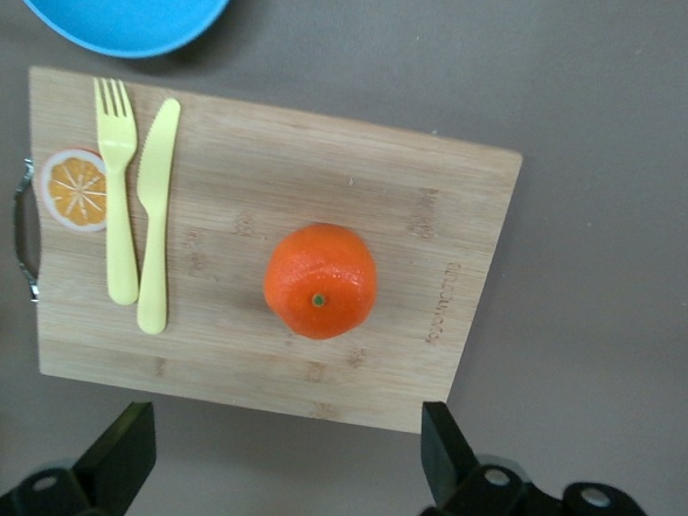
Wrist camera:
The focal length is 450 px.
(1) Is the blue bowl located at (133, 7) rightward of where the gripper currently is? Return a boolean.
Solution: false
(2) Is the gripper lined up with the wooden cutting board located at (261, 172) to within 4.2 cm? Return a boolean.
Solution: false
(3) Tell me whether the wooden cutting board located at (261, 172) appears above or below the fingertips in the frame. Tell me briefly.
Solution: In the frame, the wooden cutting board located at (261, 172) is above the fingertips.
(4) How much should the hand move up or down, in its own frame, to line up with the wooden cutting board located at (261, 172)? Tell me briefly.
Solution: Move the gripper 9.6 cm up.
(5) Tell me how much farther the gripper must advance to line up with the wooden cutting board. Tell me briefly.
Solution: 15.6 cm in the pointing direction.
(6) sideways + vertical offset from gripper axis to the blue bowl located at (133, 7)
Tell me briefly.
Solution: It's 10.4 cm left and 19.6 cm up.
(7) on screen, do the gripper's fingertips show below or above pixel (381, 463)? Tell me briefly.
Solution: In the image, the gripper's fingertips are above pixel (381, 463).
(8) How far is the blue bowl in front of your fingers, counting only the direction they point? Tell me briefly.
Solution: 13.0 cm forward.
